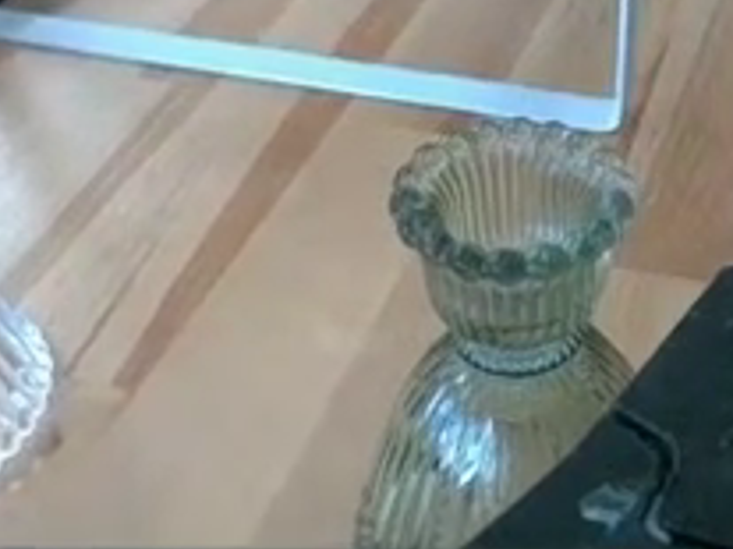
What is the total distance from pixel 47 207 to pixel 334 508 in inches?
5.39

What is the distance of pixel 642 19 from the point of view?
0.392 m

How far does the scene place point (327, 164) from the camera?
34.9 centimetres

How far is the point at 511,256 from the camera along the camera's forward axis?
0.588ft

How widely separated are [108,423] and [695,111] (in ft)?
0.619

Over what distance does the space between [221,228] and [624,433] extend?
26.8 centimetres

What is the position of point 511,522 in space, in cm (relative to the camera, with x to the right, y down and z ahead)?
(0.8, 1.4, 6.5)

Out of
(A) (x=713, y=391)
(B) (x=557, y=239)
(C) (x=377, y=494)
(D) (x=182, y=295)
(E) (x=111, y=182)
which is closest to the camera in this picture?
(A) (x=713, y=391)

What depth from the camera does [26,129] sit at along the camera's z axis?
378 millimetres

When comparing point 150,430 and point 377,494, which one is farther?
point 150,430

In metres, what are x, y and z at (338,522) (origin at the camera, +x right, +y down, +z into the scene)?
(-0.004, 0.052, 0.258)

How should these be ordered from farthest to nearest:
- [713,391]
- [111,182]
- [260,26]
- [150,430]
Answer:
[260,26] → [111,182] → [150,430] → [713,391]

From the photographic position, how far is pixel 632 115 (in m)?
0.350

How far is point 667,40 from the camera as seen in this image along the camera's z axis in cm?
37.9

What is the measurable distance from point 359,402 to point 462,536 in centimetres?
6.8

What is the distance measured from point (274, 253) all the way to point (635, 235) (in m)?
0.097

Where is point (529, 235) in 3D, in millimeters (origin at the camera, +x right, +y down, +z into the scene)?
(27, -6, 194)

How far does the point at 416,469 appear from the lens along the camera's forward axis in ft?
0.728

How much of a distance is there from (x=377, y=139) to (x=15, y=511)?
14.3 centimetres

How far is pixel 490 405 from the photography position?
0.681 ft

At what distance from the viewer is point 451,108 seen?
363 mm

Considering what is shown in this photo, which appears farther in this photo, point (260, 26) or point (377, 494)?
point (260, 26)
